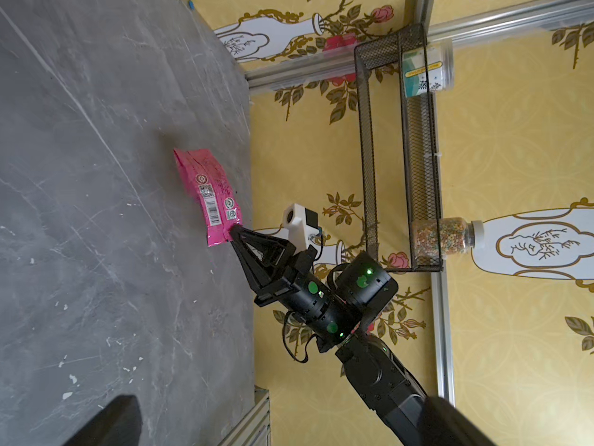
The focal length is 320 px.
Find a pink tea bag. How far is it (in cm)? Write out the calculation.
Position in the image: (201, 170)
Opposite edges: (193, 151), (229, 240)
Apparent size = sqrt((229 - 193)^2 + (240 - 151)^2) = 96 px
True size: about 12.3 cm
Depth = focal length * true size / apparent size = 320 * 12.3 / 96 = 41.0 cm
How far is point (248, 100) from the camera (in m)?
0.77
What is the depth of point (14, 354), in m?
0.26
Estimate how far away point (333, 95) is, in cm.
77.2
